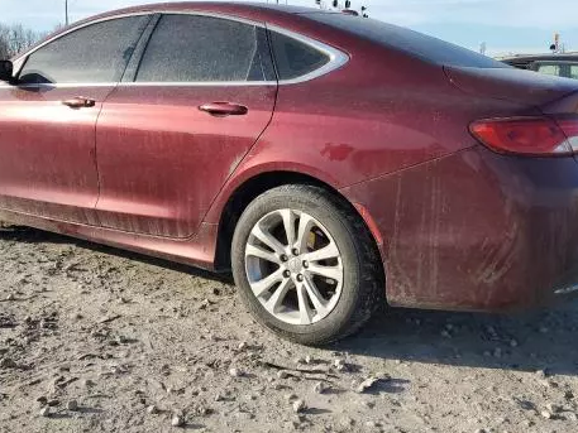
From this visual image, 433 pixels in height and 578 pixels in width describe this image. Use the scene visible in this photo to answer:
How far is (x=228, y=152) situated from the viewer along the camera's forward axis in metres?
3.44

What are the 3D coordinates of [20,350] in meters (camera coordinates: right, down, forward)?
(-1.20, 0.60, 3.14)

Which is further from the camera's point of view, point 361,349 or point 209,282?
point 209,282

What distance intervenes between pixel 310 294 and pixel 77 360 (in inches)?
42.3

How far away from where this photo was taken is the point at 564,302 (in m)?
3.01

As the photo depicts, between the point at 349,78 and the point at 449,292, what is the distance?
104 centimetres

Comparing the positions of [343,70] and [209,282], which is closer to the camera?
[343,70]

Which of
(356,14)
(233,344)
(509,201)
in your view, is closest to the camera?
(509,201)

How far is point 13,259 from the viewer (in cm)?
454

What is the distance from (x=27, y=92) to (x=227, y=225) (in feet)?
6.02

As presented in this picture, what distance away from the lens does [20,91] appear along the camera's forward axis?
453 cm

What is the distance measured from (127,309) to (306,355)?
1061mm

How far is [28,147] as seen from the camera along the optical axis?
14.3 ft

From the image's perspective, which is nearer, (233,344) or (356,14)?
(233,344)

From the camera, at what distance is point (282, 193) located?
10.8 ft

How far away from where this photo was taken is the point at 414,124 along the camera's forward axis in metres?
2.97

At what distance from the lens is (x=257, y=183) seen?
137 inches

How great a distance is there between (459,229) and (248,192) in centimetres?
110

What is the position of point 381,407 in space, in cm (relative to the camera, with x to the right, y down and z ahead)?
(36, 74, 279)

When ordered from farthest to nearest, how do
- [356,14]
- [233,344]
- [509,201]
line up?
[356,14] > [233,344] > [509,201]

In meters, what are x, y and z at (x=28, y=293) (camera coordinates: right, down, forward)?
(-1.46, 0.43, 3.90)

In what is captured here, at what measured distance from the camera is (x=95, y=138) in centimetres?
397

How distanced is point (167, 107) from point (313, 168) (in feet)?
3.24
